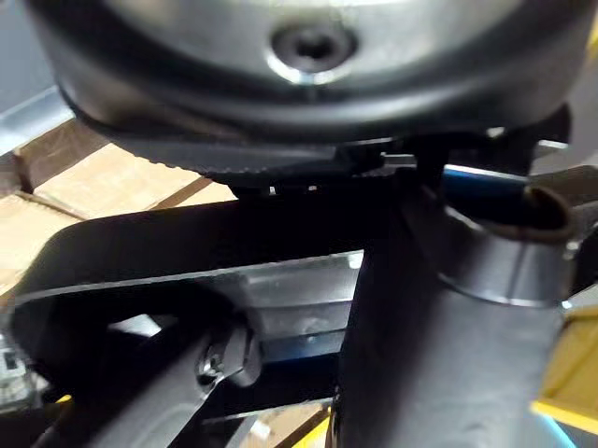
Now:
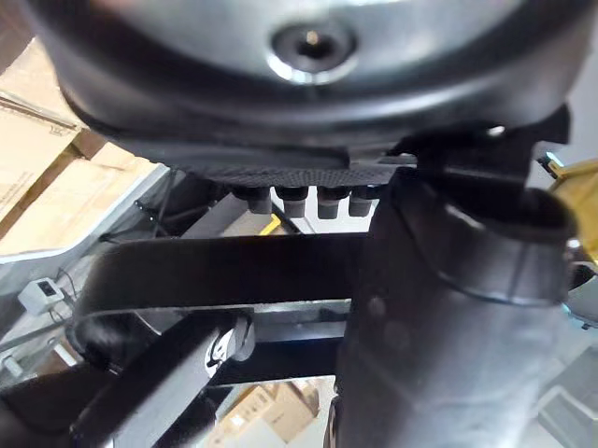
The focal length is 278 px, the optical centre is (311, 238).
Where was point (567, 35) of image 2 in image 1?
on the gripper
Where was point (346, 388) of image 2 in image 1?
on the gripper
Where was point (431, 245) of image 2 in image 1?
on the gripper
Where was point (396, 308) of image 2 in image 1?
on the gripper
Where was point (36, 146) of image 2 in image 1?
hidden
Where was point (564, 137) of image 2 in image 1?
on the gripper
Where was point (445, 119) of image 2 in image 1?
on the gripper
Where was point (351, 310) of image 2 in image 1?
on the gripper
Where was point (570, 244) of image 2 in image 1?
on the gripper
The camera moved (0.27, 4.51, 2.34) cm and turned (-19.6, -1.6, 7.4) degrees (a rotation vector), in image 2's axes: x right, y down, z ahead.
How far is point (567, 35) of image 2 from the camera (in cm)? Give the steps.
Match in image 1: it moves with the camera, so can't triangulate
Estimated depth ≈ 3.6 cm
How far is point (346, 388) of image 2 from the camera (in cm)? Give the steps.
Match in image 1: it moves with the camera, so can't triangulate
Estimated depth ≈ 7.4 cm
